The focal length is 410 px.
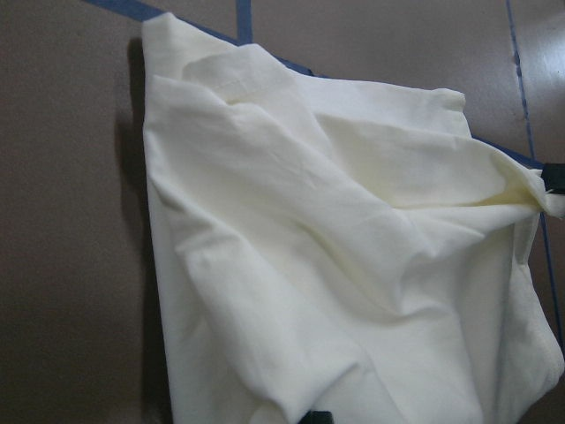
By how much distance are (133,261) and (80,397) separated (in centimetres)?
5.2

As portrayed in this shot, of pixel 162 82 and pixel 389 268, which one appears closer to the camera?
pixel 162 82

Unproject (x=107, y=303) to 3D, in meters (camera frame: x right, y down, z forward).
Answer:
(-0.067, 0.034, 0.157)

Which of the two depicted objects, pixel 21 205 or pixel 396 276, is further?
pixel 396 276

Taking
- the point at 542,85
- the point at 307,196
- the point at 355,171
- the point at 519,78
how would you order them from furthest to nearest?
the point at 542,85
the point at 519,78
the point at 355,171
the point at 307,196

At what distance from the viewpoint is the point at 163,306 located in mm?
163

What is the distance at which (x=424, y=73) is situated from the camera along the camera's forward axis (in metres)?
0.342

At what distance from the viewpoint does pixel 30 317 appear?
14.0 cm

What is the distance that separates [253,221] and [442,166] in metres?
0.128

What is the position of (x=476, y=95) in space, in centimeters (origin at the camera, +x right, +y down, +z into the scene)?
(18.8, -11.5, 39.9)

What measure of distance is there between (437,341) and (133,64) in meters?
0.202

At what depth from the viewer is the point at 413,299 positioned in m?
0.215

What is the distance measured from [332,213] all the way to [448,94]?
20.9 centimetres

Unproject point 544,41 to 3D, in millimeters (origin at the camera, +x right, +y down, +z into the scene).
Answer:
(364, -242, 569)

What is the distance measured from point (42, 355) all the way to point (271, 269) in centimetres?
8.5

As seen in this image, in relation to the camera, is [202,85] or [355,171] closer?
[202,85]

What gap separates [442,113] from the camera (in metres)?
0.323

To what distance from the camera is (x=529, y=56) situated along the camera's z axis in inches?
20.42

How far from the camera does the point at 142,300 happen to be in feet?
0.542

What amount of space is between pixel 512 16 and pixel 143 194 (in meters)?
0.531

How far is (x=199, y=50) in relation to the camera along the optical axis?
18.9 cm

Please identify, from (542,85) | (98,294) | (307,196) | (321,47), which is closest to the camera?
(98,294)

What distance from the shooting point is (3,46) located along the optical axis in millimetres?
149
